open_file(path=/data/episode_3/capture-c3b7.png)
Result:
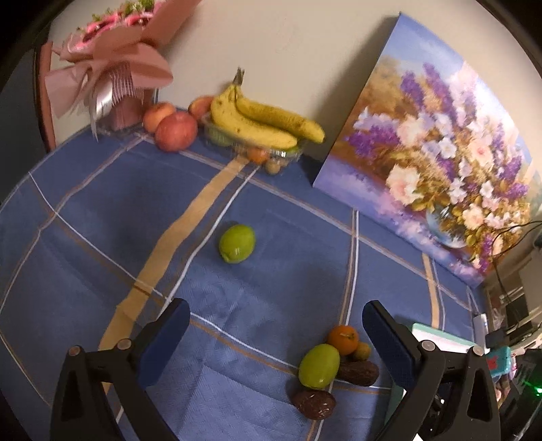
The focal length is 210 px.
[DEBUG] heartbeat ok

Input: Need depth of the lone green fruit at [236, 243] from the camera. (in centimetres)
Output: 21.9
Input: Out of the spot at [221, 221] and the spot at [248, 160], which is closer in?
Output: spot at [221, 221]
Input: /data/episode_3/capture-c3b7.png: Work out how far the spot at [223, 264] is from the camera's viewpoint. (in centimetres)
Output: 22.8
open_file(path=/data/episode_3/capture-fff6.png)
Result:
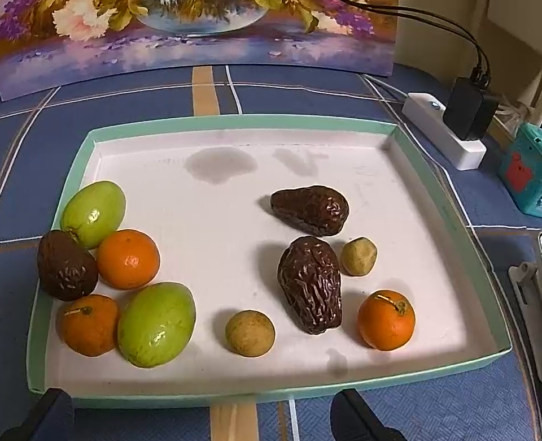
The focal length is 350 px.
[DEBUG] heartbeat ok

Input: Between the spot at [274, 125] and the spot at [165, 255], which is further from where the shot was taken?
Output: spot at [274, 125]
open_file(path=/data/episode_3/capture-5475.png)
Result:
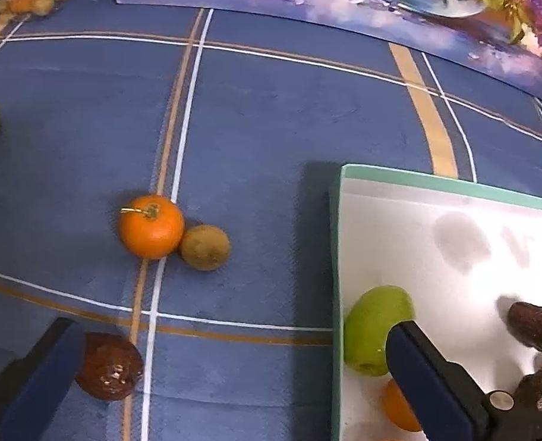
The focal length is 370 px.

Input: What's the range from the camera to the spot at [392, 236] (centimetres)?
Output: 23.8
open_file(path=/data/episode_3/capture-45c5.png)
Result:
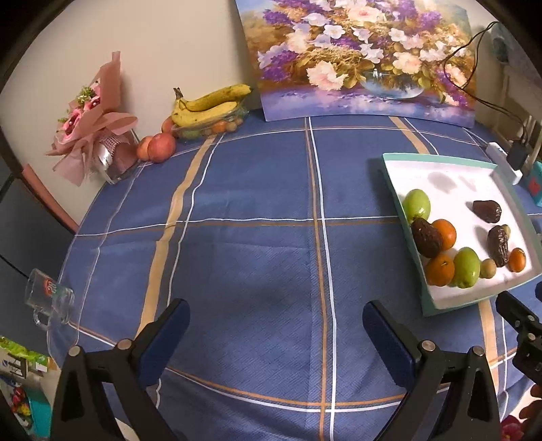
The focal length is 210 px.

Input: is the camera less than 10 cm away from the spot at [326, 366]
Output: Nope.
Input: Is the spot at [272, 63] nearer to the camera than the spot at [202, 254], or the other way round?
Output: spot at [202, 254]
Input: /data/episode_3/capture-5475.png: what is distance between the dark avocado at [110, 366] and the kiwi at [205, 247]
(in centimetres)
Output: 7.9
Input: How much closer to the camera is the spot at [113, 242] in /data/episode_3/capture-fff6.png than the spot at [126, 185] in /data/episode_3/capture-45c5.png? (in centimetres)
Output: 25.3
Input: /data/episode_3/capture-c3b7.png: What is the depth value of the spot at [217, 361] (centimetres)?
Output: 16.9
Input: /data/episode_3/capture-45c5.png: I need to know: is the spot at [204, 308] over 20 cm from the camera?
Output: Yep.
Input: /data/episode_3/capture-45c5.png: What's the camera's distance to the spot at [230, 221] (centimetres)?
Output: 29.5
